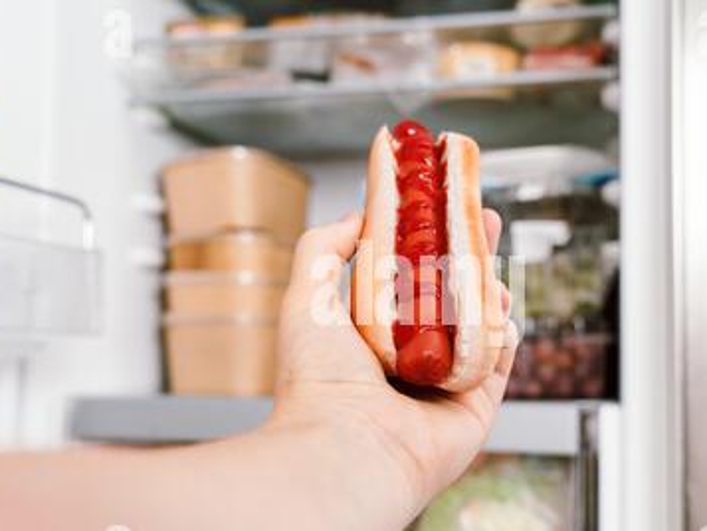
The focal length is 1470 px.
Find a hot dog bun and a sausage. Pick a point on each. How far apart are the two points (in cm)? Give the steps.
Hot dog bun: pixel (462, 268), depth ≈ 72.0 cm
Sausage: pixel (420, 250), depth ≈ 71.6 cm
Offset across the image ≈ 2.2 cm
Depth offset = 72.0 − 71.6 = 0.4 cm
Distance = √(offset across the image² + depth offset²) = √(2.2² + 0.4²) = 2.2 cm
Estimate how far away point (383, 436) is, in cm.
71.5
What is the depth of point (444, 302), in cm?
72.0
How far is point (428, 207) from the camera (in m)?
0.732
